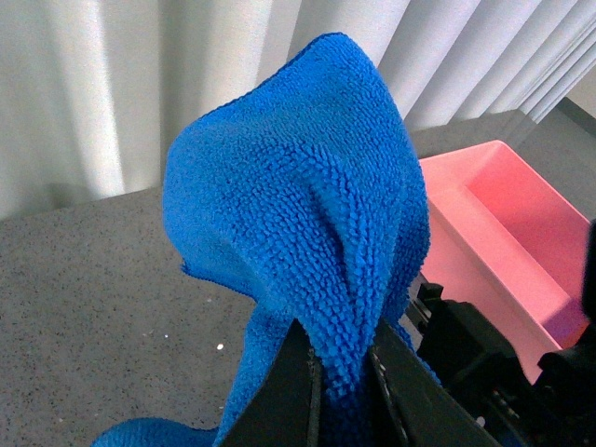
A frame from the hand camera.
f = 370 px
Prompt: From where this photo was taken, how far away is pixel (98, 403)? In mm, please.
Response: 334mm

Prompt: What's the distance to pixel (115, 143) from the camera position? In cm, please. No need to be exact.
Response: 41cm

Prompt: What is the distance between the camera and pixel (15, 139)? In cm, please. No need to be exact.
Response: 40cm

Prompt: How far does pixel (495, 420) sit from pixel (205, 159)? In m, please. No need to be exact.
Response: 0.18m

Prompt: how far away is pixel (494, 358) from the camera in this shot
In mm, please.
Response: 175mm

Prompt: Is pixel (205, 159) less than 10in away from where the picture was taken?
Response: yes

